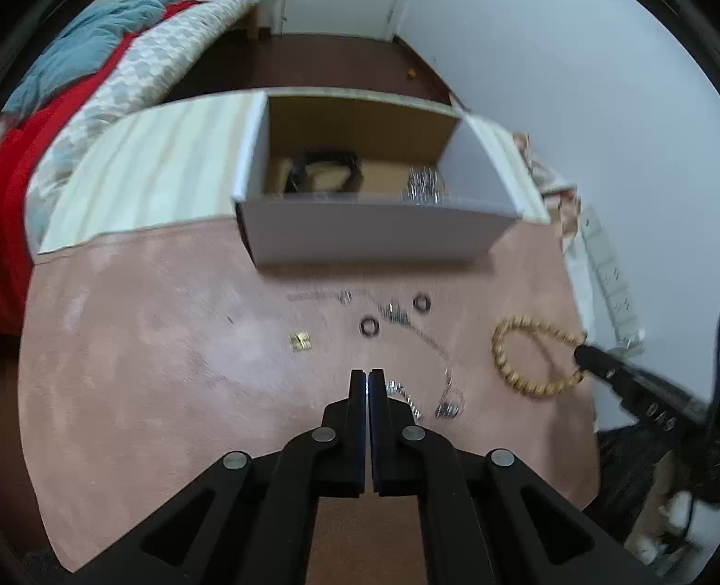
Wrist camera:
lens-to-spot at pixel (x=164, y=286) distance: 17.4 cm
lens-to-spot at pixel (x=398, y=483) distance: 6.1 cm
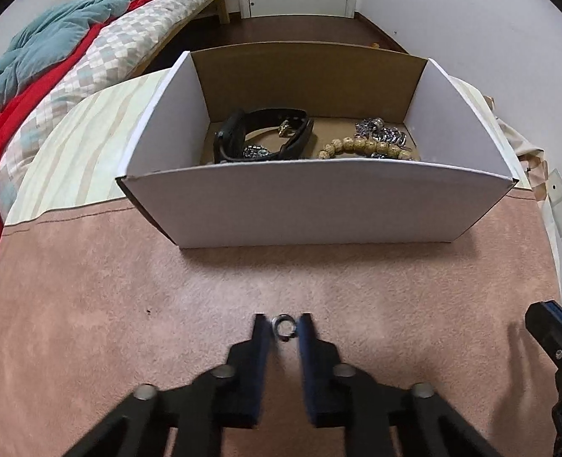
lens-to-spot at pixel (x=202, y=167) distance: 8.5 cm
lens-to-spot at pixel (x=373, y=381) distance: 6.8 cm
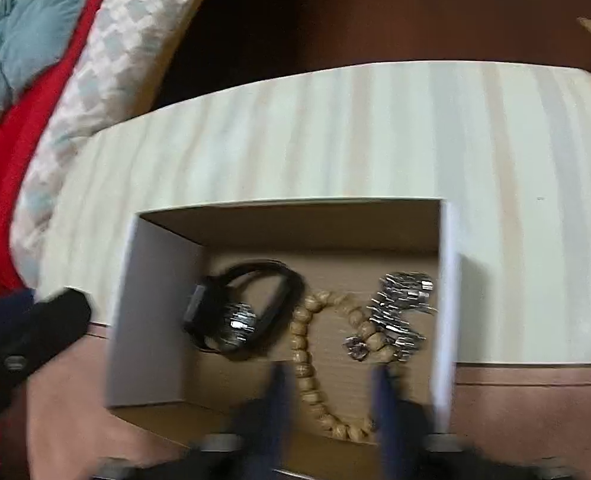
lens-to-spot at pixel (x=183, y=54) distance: 118.3 cm
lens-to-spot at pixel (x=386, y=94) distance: 25.0 cm
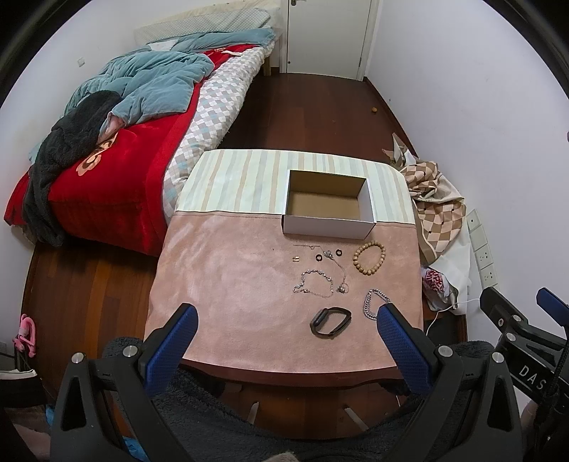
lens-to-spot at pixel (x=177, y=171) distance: 51.5 cm
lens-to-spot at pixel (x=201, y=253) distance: 43.7 cm
